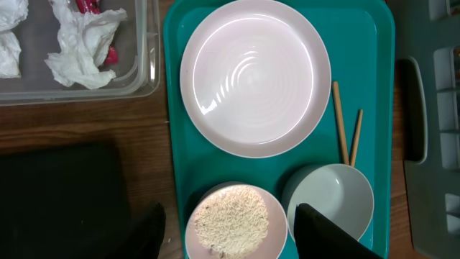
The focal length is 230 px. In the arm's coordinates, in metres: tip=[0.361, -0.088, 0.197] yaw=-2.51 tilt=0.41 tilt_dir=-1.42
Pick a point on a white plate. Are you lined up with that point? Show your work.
White plate: at (256, 75)
Spot straight below the gripper: (198, 142)
Error right in the image ≈ 0.072 m
Error up in the image ≈ 0.083 m
Image right, in the arm's axes = (cos(yaw), sin(yaw)) = (cos(-2.51), sin(-2.51)) = (-0.807, -0.590)
Image up, in the arm's axes = (-sin(yaw), cos(yaw)) = (0.590, -0.807)
Move = error right * image right + error up * image up = 0.072 * (-0.807, -0.590) + 0.083 * (0.590, -0.807) = (-0.009, -0.109) m
New position = tip + move = (0.361, -0.088) + (-0.009, -0.109) = (0.352, -0.197) m
Distance to move = sqrt((-0.009)^2 + (-0.109)^2) = 0.109 m
Lined up (within 0.02 m)? 0.109 >= 0.02, so no
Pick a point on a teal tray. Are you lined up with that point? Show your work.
Teal tray: at (176, 165)
Spot straight below the gripper: (198, 142)
Error right in the image ≈ -0.026 m
Error up in the image ≈ -0.028 m
Image right, in the arm's axes = (cos(yaw), sin(yaw)) = (cos(-2.51), sin(-2.51)) = (-0.807, -0.590)
Image up, in the arm's axes = (-sin(yaw), cos(yaw)) = (0.590, -0.807)
Move = error right * image right + error up * image up = -0.026 * (-0.807, -0.590) + (-0.028) * (0.590, -0.807) = (0.004, 0.038) m
New position = tip + move = (0.361, -0.088) + (0.004, 0.038) = (0.365, -0.050) m
Distance to move = sqrt(0.004^2 + 0.038^2) = 0.038 m
Lined up (within 0.02 m)? 0.038 >= 0.02, so no
